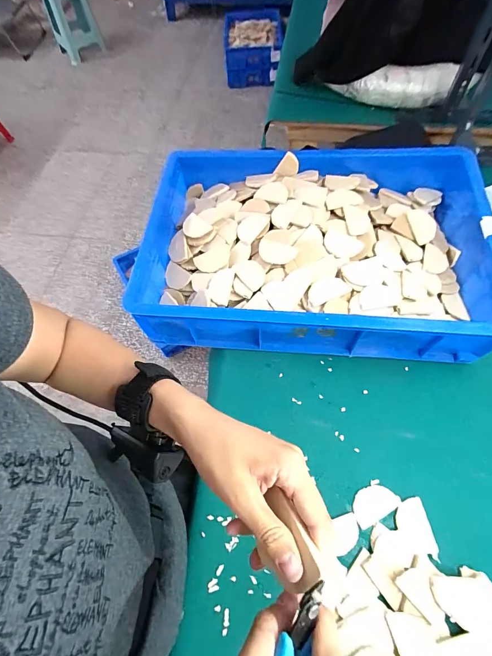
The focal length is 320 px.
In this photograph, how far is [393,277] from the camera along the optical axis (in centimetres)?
56.8

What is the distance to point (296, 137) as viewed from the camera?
3.489ft

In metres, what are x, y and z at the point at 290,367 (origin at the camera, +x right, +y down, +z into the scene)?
(0.081, 0.074, 0.563)

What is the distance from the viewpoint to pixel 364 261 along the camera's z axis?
554 mm

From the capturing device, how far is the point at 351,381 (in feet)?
1.800

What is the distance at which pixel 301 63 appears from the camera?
1.001 meters

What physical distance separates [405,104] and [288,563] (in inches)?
46.29

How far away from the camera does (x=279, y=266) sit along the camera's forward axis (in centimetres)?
57.1

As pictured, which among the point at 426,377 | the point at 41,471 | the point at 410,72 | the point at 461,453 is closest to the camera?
the point at 41,471

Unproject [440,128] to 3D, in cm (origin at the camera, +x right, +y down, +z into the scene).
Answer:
(53.8, -54.2, 94.9)

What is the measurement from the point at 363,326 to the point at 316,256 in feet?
0.515

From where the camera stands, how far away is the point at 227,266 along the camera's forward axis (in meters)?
0.586

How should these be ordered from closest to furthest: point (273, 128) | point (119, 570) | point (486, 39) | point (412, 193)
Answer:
point (119, 570)
point (412, 193)
point (486, 39)
point (273, 128)

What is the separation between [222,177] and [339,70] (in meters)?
0.541

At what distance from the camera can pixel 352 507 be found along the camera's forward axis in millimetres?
441

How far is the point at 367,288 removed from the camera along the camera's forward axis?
532 millimetres

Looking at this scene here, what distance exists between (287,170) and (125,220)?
1479mm

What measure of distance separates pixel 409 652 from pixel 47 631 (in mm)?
425

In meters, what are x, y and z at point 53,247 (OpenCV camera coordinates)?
(-1.114, -0.453, 1.857)

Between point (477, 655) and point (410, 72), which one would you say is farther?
point (410, 72)

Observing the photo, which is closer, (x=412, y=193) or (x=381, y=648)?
(x=381, y=648)

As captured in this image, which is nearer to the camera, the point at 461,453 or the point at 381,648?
the point at 381,648

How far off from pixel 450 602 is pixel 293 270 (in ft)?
1.675
